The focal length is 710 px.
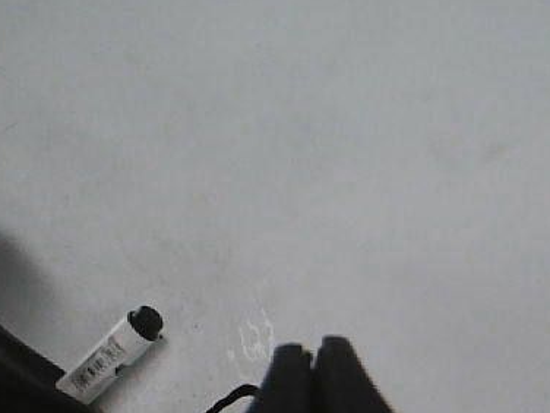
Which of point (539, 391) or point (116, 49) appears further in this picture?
point (116, 49)

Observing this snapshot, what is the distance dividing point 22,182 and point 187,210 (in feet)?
0.378

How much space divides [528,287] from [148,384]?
0.166 m

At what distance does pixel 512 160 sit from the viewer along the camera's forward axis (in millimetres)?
273

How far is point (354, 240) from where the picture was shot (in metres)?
0.294

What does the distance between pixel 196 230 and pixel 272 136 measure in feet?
0.184

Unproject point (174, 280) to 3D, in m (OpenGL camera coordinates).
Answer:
(-0.046, -0.034, -0.330)

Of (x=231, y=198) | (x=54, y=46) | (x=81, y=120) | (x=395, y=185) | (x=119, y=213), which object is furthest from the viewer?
(x=54, y=46)

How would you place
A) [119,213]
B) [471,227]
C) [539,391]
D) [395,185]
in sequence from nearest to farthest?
[539,391] < [471,227] < [395,185] < [119,213]

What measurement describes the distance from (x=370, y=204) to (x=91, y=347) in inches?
5.79

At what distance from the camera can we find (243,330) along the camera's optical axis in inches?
11.99

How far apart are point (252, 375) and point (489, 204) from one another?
0.118m

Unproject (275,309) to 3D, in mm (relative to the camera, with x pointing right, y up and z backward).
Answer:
(0, -43, -300)

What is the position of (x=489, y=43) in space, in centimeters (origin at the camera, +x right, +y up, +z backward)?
(9.0, 6.8, -29.6)

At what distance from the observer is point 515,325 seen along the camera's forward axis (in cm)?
25.1

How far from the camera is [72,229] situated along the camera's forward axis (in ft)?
1.220

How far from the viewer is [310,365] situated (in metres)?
0.104

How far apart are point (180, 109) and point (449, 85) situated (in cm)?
14.0

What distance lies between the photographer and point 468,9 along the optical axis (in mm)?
306

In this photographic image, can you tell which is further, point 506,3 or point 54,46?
point 54,46

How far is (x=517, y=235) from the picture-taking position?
0.262 meters

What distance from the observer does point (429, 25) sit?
0.313 meters

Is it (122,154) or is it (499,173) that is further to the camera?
(122,154)
